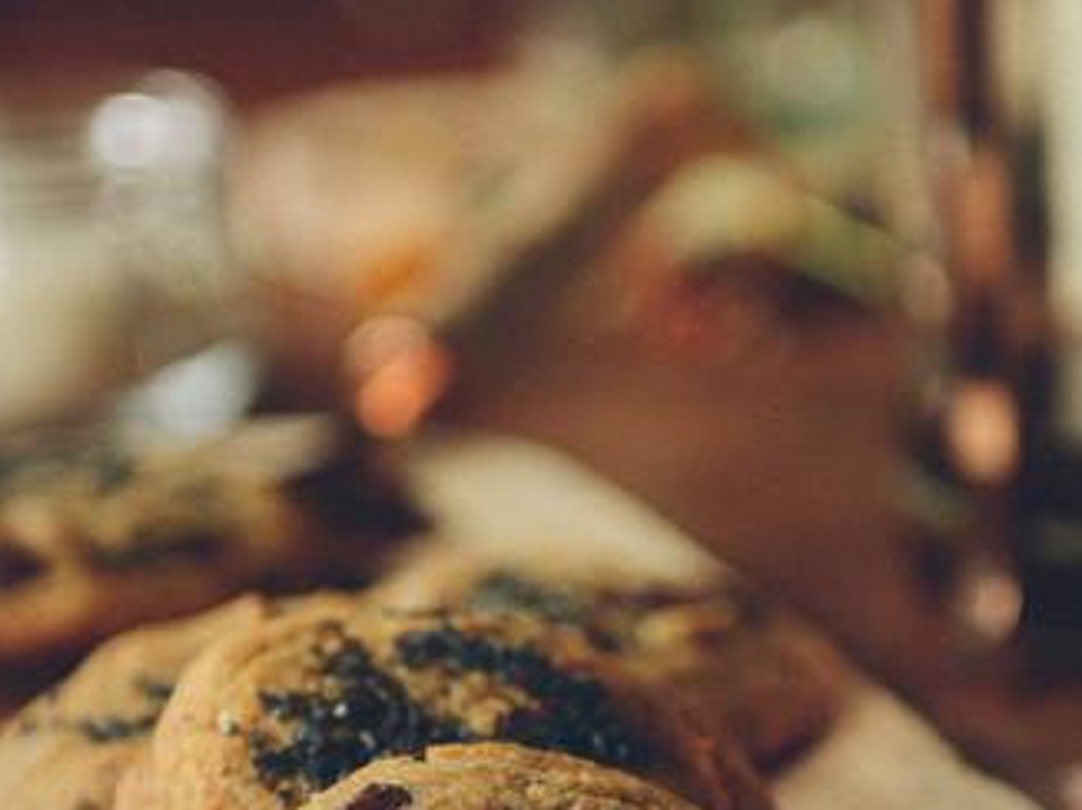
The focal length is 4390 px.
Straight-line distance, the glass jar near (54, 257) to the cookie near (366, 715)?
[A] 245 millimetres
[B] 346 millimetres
A
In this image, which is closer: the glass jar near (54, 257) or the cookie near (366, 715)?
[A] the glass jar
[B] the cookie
B
